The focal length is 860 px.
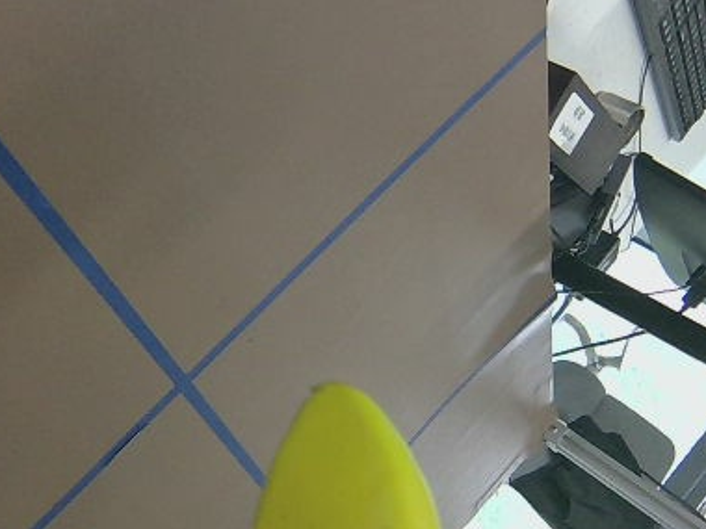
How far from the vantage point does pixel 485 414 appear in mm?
1087

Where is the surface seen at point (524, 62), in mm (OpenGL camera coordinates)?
(136, 161, -701)

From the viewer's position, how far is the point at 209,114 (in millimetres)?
469

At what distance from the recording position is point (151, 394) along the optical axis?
1.838ft

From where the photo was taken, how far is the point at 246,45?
18.26 inches

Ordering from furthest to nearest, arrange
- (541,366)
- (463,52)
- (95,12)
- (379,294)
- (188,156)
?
(541,366) → (379,294) → (463,52) → (188,156) → (95,12)

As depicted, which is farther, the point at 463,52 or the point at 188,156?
the point at 463,52

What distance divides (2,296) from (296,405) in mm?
335

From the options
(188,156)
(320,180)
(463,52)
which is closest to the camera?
(188,156)

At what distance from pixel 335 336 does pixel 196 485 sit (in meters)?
0.16

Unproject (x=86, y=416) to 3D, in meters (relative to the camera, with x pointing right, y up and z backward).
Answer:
(-0.165, -0.095, -0.522)

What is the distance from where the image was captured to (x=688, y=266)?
1.09m

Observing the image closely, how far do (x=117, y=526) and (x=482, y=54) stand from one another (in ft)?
1.43

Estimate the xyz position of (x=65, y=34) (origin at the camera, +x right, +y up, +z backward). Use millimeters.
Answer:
(-128, 103, -377)

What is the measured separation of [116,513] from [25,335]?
0.20 metres

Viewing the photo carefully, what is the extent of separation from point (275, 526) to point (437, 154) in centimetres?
44.6

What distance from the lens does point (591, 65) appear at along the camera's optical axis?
1035mm

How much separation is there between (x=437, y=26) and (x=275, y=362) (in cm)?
27.0

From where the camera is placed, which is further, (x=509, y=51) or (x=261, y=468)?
(x=261, y=468)

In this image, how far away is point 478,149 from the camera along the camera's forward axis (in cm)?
71.8

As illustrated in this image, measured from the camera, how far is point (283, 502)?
27.5 centimetres

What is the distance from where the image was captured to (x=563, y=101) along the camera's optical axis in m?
0.88

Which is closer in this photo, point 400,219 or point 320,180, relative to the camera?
point 320,180
